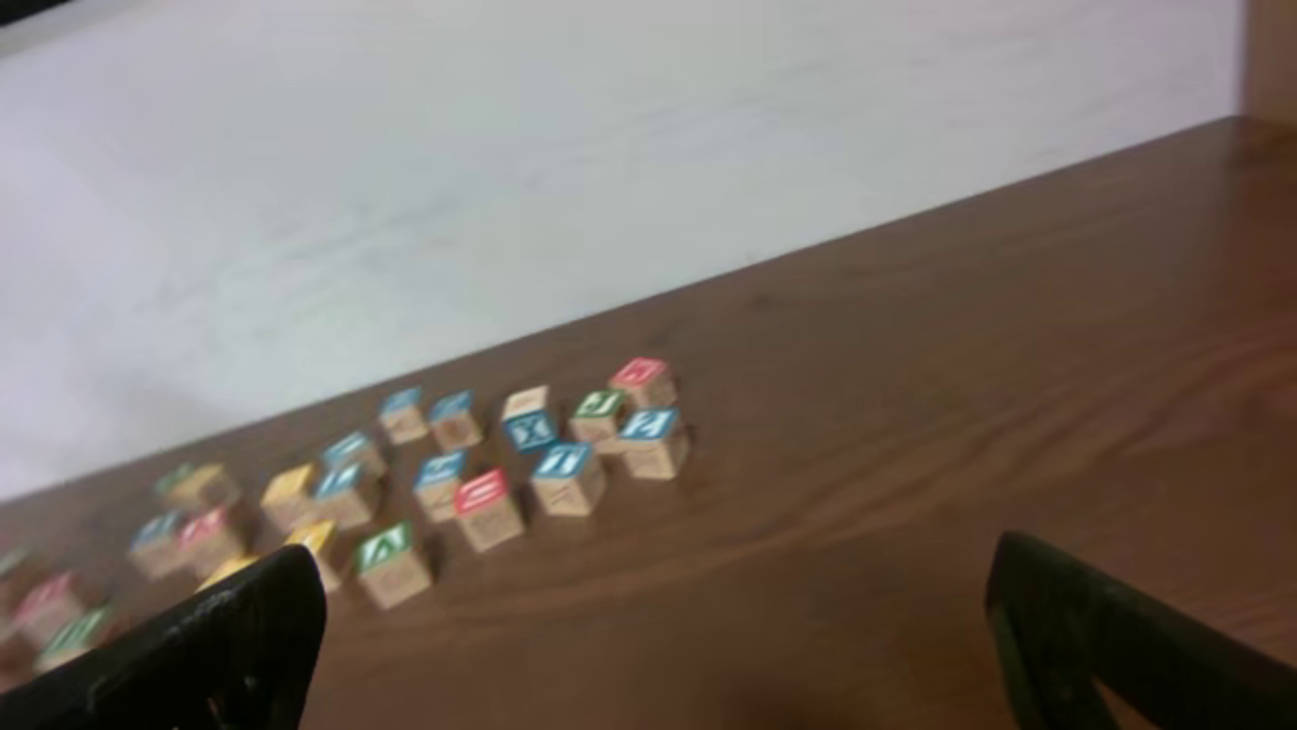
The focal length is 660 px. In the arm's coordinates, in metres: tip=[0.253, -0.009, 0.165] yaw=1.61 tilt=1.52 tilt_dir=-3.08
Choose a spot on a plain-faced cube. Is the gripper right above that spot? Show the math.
Plain-faced cube: at (570, 479)
Spot straight below the gripper: below the image
Gap right in the image ~ -0.089 m
Gap up in the image ~ 0.230 m
Image right, in the arm's axes = (cos(yaw), sin(yaw)) = (cos(1.61), sin(1.61)) = (-0.039, 0.999)
Image up, in the arm's axes = (-sin(yaw), cos(yaw)) = (-0.999, -0.039)
Move = gap right * image right + gap up * image up = -0.089 * (-0.039, 0.999) + 0.230 * (-0.999, -0.039) = (-0.226, -0.098) m
New position = tip + move = (0.253, -0.009) + (-0.226, -0.098) = (0.027, -0.107) m
Length of the move = sqrt((-0.226)**2 + (-0.098)**2) = 0.246 m
Lined up (within 0.02 m)? 0.246 >= 0.02, so no
